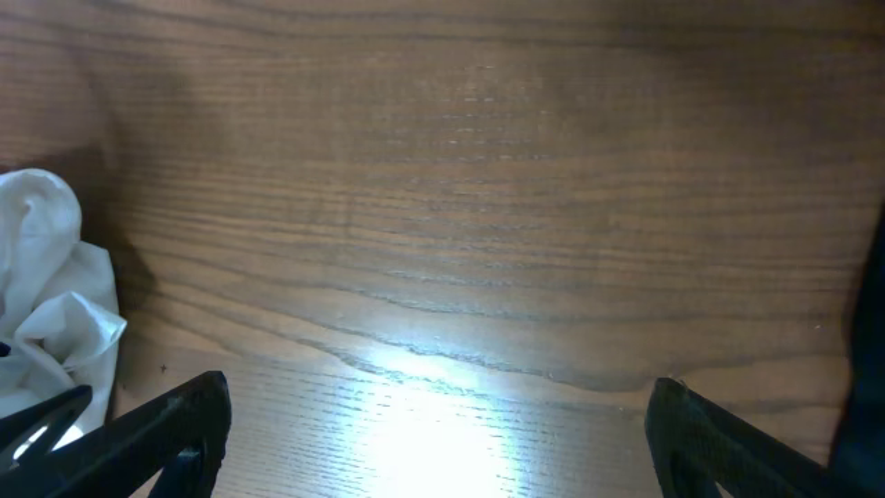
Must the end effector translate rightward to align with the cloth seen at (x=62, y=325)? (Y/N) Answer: N.
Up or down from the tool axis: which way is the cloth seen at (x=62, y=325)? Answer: Down.
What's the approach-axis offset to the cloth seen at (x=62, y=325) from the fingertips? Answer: Approximately 15.9 cm.
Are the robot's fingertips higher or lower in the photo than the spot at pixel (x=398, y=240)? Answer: Lower.
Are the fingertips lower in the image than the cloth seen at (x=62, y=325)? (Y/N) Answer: Y.
